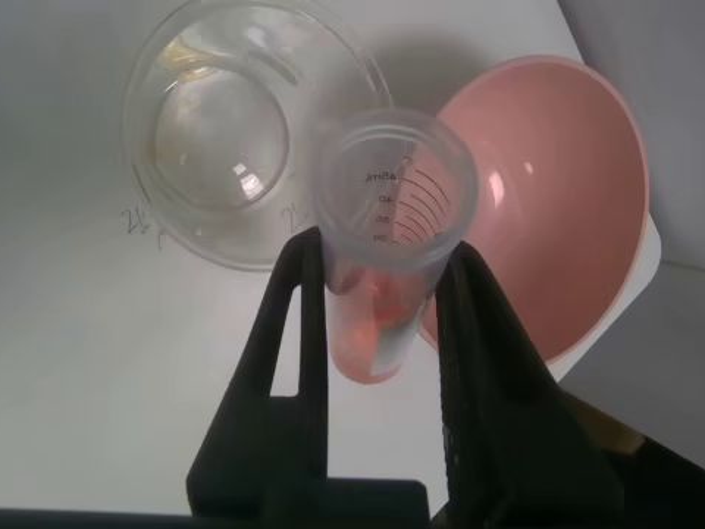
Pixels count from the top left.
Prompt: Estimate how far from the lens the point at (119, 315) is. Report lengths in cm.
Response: 22.9 cm

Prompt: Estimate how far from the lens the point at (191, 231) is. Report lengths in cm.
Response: 23.4 cm

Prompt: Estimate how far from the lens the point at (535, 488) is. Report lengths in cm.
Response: 6.6 cm

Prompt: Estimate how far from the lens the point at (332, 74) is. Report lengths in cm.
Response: 24.9 cm

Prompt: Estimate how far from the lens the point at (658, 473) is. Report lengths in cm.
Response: 82.3 cm

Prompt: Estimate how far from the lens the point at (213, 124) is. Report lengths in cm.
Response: 22.7 cm

